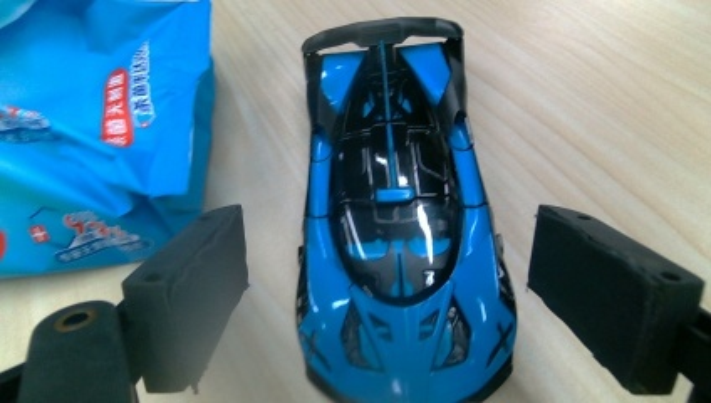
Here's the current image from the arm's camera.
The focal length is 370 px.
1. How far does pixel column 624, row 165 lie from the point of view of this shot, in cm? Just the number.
15.1
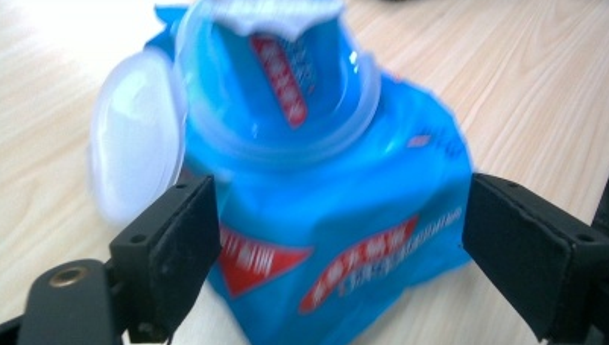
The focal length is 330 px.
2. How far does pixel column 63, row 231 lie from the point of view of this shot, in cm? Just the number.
17.6
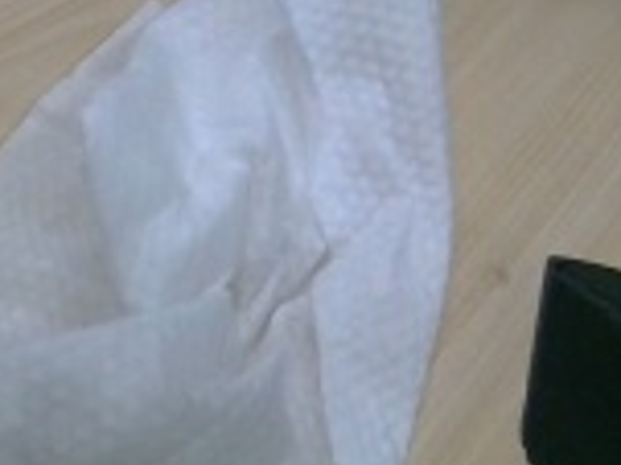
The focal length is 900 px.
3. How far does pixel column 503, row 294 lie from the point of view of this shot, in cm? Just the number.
20.4
